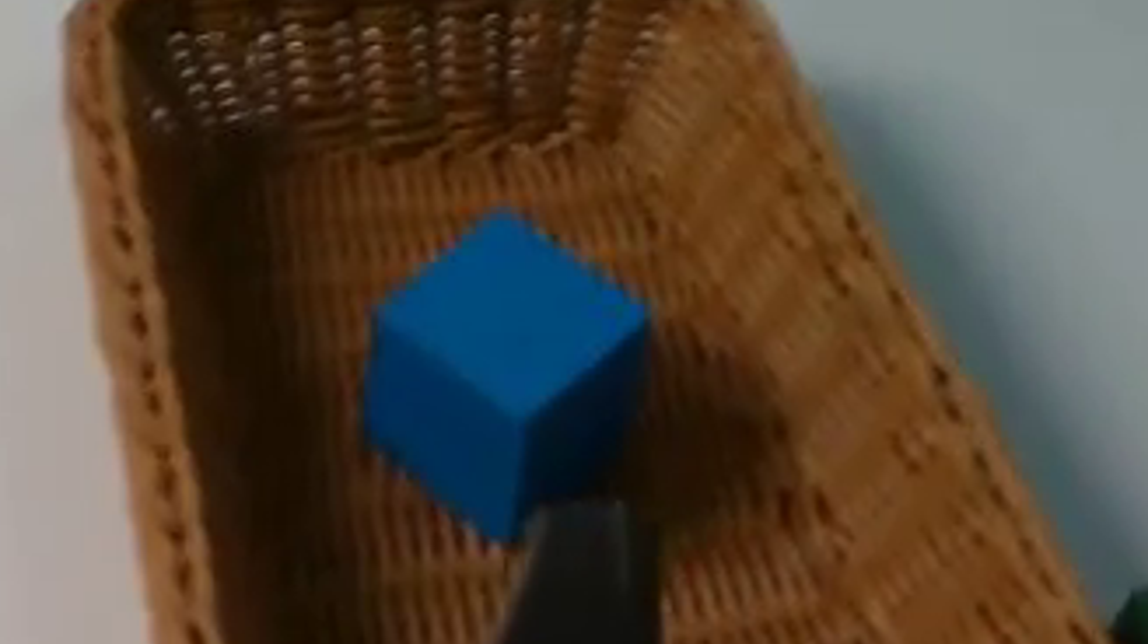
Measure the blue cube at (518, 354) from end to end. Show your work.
Real size: about 6.7 cm
Edges: (426, 483), (583, 264)
Apparent size = sqrt((583 - 426)^2 + (483 - 264)^2) = 269 px
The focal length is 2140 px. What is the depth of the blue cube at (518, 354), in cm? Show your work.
Depth = focal length * real size / apparent size = 2140 * 6.7 / 269 = 53.3 cm
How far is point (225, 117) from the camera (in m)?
0.623
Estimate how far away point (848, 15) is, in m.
0.735
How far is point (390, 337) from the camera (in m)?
0.517
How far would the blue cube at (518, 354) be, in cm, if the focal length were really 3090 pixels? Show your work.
Depth = focal length * real size / apparent size = 3090 * 6.7 / 269 = 77.0 cm
